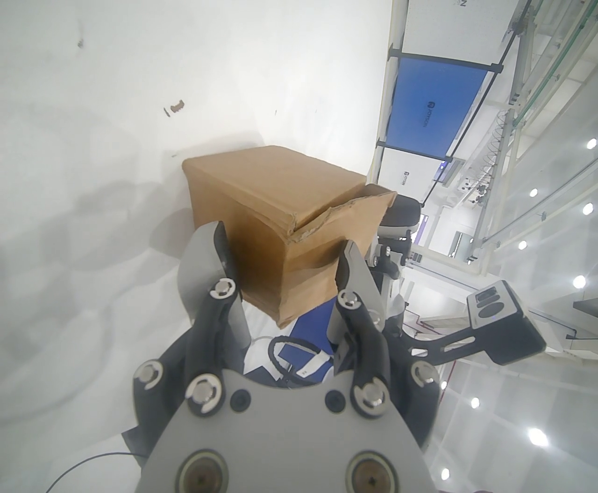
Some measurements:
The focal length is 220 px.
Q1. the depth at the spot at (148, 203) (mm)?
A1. 115

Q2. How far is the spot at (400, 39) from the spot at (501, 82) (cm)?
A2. 328.7

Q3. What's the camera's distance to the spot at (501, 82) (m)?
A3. 3.866

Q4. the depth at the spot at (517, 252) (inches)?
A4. 219.2

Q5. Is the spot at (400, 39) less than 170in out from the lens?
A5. Yes

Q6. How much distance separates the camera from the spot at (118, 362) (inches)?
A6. 5.3

